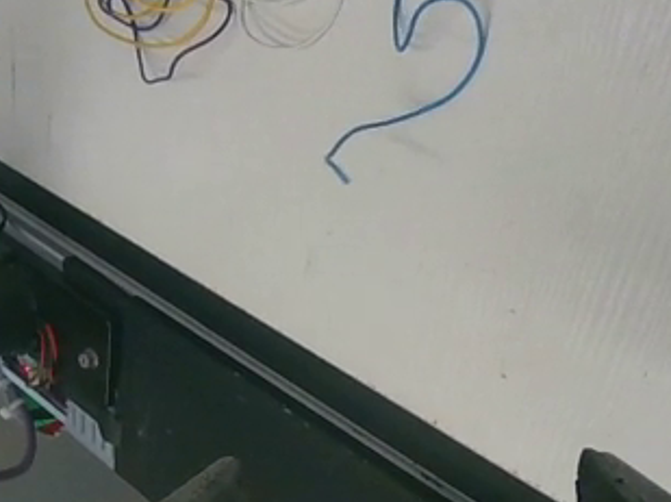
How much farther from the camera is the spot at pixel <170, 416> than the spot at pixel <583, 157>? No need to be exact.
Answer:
Around 20 cm
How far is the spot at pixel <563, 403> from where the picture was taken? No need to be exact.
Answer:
Around 33 cm
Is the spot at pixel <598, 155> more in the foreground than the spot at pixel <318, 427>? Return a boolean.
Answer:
True
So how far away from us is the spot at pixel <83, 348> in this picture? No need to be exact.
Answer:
Around 55 cm
